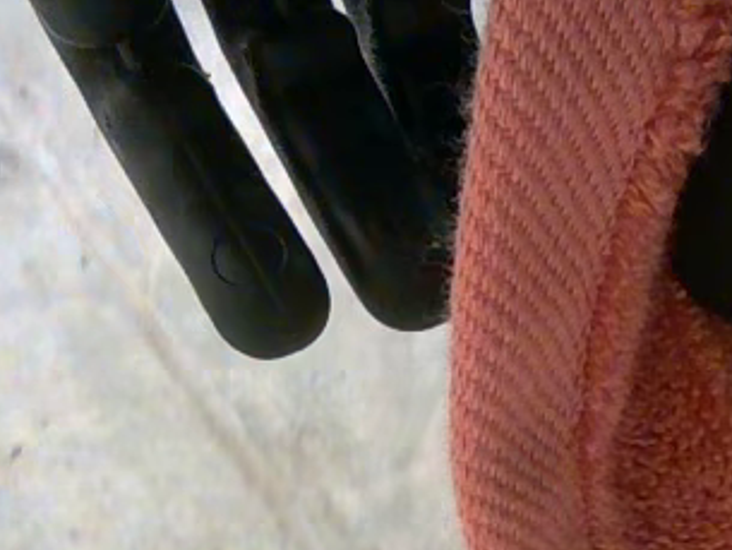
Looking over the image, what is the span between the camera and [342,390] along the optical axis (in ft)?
2.601

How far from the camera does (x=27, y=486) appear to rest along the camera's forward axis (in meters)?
0.730

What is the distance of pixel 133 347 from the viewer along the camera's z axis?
0.801m

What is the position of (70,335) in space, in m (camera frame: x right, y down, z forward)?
(-0.233, 0.050, 0.803)

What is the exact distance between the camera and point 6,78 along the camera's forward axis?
94.9 centimetres

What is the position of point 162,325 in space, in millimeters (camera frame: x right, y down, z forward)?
(-165, 43, 815)

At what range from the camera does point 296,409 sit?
2.560 ft

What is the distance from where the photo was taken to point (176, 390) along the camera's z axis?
782mm

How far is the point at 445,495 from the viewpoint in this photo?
747 mm

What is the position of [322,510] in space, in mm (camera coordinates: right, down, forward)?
(-32, 183, 734)

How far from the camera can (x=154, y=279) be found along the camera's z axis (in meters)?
0.839

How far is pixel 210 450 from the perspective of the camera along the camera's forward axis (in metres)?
0.756
